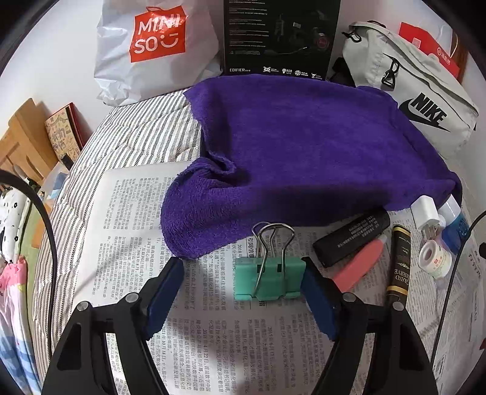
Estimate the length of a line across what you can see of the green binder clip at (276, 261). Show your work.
Physical span ~ 4.0 cm
Endpoints: (235, 261), (304, 262)
Apparent span = sqrt((304 - 235)**2 + (262 - 261)**2) = 69 px
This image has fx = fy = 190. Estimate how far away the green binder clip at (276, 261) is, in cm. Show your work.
Distance from the camera = focal length * physical span / apparent span = 190 * 4.0 / 69 = 11.0 cm
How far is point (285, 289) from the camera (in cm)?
10.2
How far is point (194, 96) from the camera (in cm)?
19.1
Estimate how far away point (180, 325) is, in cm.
9.8
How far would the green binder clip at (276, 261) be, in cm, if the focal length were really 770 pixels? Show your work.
Distance from the camera = focal length * physical span / apparent span = 770 * 4.0 / 69 = 44.6 cm
